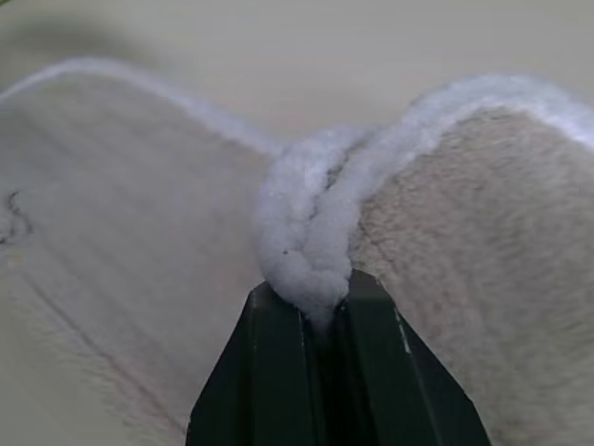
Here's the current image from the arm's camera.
how far is the point at (46,87) from the point at (470,126) in real life
Answer in centimetres.
Answer:
22.2 centimetres
how far is the point at (366,349) from the point at (547,335) in real life
Answer in centimetres.
Answer:
5.2 centimetres
how far is the point at (579,368) from the point at (462,265) in real life
Answer in centimetres.
Answer:
2.7 centimetres
